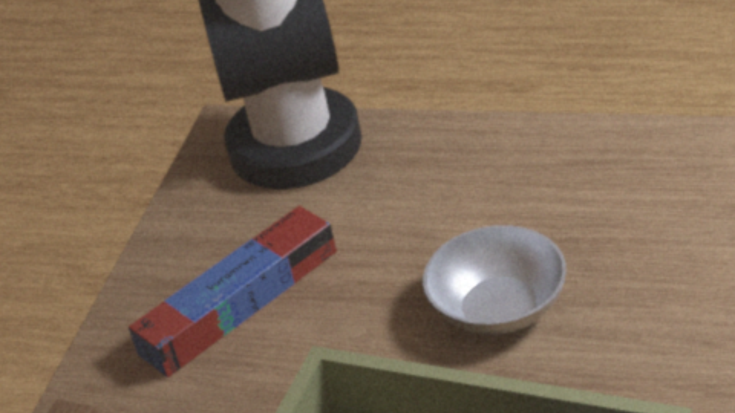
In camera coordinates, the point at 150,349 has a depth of 1.2 m.
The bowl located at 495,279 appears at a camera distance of 1.3 m.
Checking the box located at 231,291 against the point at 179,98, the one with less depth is the box located at 231,291.
